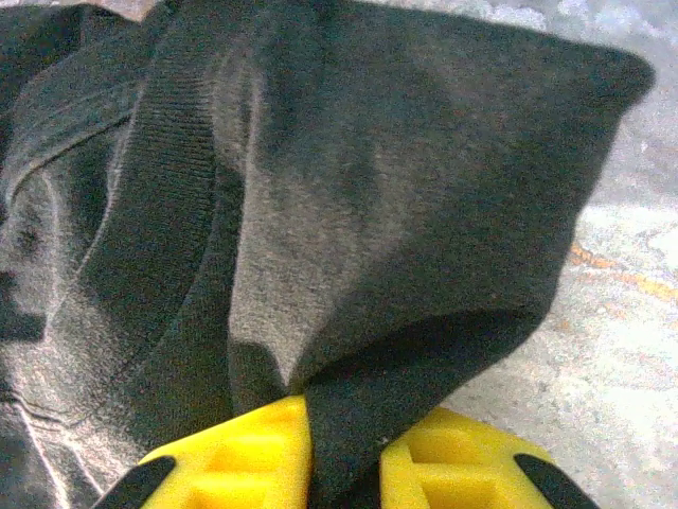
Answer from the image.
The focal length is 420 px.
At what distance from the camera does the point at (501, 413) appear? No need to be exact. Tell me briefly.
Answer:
The depth is 10 cm.
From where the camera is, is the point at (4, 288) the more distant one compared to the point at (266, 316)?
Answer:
yes
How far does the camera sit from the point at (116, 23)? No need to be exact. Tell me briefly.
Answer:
14 cm, roughly.
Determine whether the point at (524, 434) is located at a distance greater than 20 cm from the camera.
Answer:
no
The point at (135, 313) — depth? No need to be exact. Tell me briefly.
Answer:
I'd estimate 12 cm.
